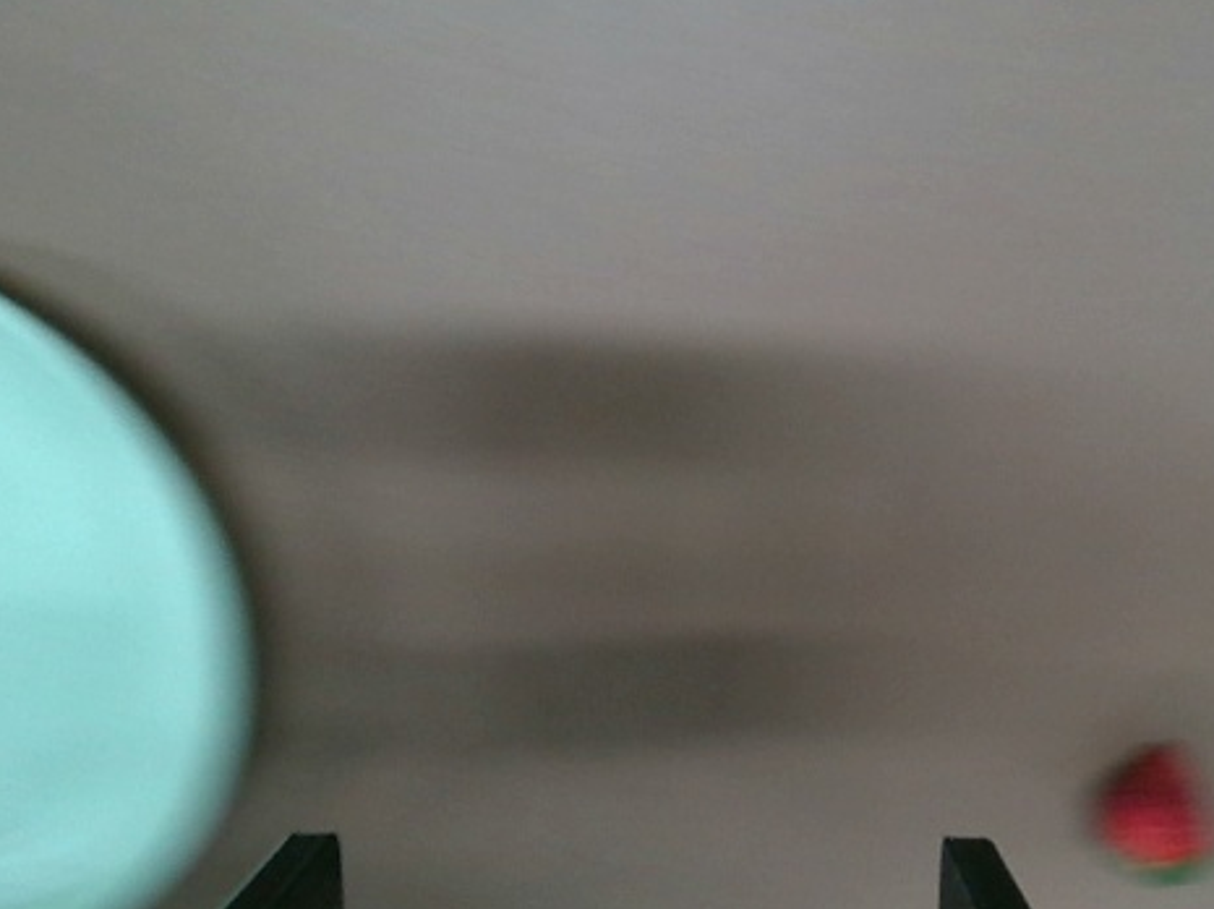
Suppose the plate seen at (22, 701) gets nudged to the left in the picture; would it end up more centred?
1. yes
2. no
2.
Would shoving the lone strawberry seen at (1155, 811) rightward bring it closer to the middle of the picture?
1. no
2. yes
1.
